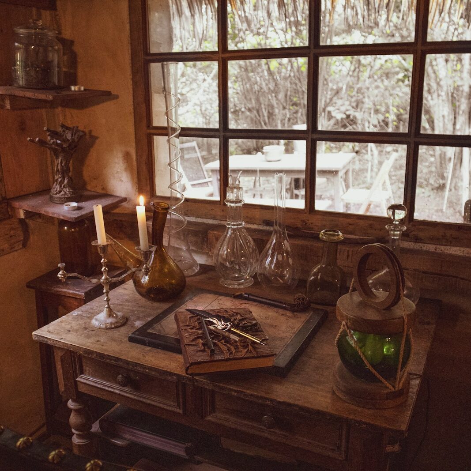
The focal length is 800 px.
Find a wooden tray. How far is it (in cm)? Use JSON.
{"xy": [269, 319], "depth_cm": 188.6}
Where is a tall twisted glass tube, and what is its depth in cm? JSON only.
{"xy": [175, 173], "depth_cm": 231.3}
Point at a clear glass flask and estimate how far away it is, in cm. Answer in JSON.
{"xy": [278, 248], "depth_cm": 203.5}
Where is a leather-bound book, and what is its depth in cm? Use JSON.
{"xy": [151, 431], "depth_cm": 192.7}
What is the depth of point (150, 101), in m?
2.324
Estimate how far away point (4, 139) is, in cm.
227.4
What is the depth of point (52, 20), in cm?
235.1
